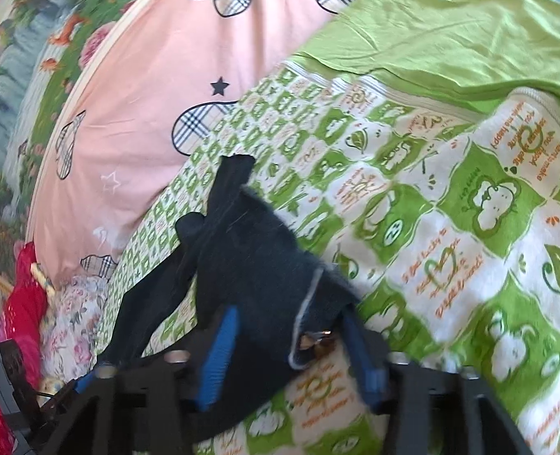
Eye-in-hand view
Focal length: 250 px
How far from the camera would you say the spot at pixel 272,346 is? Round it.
11 centimeters
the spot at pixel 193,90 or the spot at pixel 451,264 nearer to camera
the spot at pixel 451,264
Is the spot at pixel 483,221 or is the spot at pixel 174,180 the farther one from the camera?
the spot at pixel 174,180
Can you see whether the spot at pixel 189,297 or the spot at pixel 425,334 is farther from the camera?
the spot at pixel 189,297
